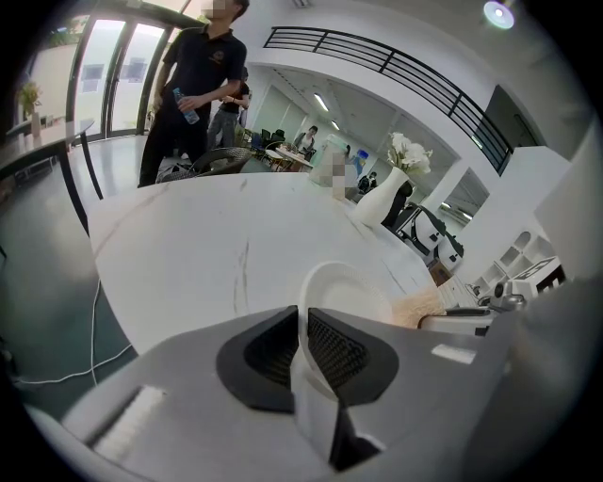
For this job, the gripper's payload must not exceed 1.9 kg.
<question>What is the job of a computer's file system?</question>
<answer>It organises how files are stored, named and found on a storage device.</answer>
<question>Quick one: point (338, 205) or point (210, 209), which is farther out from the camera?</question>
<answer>point (338, 205)</answer>
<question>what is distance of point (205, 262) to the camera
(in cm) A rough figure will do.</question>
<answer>approximately 12 centimeters</answer>
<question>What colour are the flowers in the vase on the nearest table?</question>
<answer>White</answer>
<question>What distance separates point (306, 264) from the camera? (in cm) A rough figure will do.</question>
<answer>approximately 18 centimeters</answer>
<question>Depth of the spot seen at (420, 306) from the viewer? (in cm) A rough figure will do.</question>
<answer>approximately 13 centimeters</answer>
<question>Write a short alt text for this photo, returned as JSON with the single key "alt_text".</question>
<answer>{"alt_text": "Fisheye view past a gripper toward a table with a vase of flowers, with people in the room beyond."}</answer>
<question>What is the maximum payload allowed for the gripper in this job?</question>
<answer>The maximum payload allowed is 1.9 kg.</answer>
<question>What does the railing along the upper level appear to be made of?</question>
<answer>Dark painted metal</answer>
